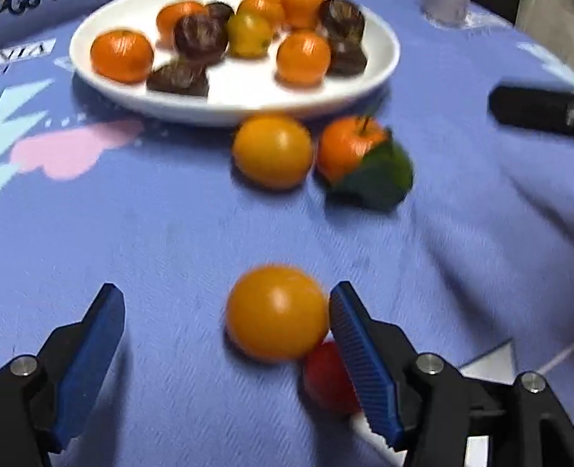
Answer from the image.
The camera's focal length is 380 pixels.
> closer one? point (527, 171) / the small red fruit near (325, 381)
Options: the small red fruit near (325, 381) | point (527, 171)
the small red fruit near (325, 381)
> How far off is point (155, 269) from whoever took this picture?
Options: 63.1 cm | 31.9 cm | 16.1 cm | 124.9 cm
16.1 cm
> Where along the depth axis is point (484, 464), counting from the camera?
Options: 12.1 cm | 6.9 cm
12.1 cm
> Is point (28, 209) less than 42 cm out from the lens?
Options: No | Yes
Yes
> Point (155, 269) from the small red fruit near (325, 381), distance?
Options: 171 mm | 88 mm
88 mm
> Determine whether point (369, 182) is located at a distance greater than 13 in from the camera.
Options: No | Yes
No
